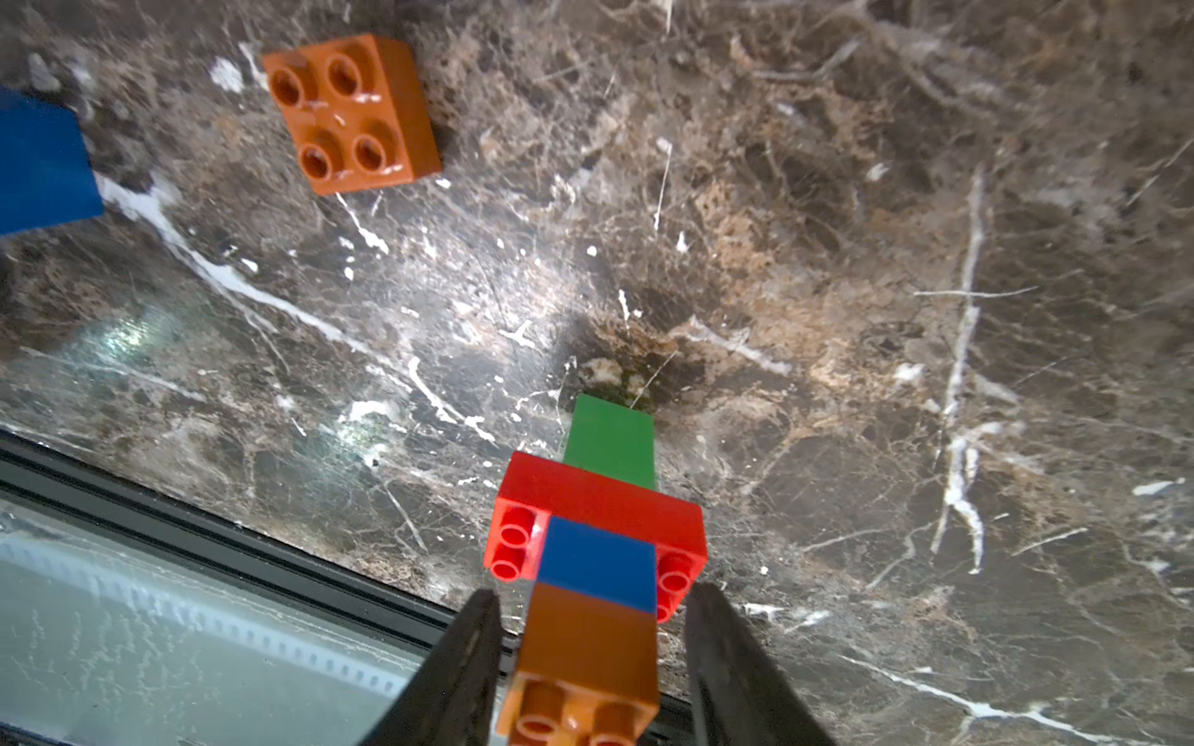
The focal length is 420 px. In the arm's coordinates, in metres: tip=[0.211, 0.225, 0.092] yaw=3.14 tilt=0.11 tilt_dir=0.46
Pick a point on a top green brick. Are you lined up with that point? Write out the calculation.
Top green brick: at (611, 436)
Going straight down, the gripper lands at: (610, 495)
Error right in the picture: about -0.002 m
Error up in the picture: about -0.004 m
Picture right, in the arm's axes = (cos(yaw), sin(yaw)) = (cos(3.14), sin(3.14)) = (-1.000, 0.002)
Picture up, in the arm's axes = (-sin(yaw), cos(yaw)) = (-0.002, -1.000)
Move = error right * picture right + error up * picture up = -0.002 * (-1.000, 0.002) + (-0.004) * (-0.002, -1.000) = (0.002, 0.004) m
Target = tip + move = (0.211, 0.225) + (0.002, 0.004) = (0.213, 0.229) m
Length of the move = sqrt(0.002^2 + 0.004^2) = 0.004 m
Lined up (within 0.02 m)? 0.004 < 0.02, so yes
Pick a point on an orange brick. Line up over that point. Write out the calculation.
Orange brick: at (346, 89)
Going straight down, the gripper lands at: (610, 495)
Error right in the picture: about -0.072 m
Error up in the picture: about 0.097 m
Picture right, in the arm's axes = (cos(yaw), sin(yaw)) = (cos(3.14), sin(3.14)) = (-1.000, 0.002)
Picture up, in the arm's axes = (-sin(yaw), cos(yaw)) = (-0.002, -1.000)
Move = error right * picture right + error up * picture up = -0.072 * (-1.000, 0.002) + 0.097 * (-0.002, -1.000) = (0.072, -0.097) m
Target = tip + move = (0.211, 0.225) + (0.072, -0.097) = (0.283, 0.128) m
Length of the move = sqrt(0.072^2 + (-0.097)^2) = 0.121 m
Lined up already (within 0.02 m)? 0.121 >= 0.02, so no
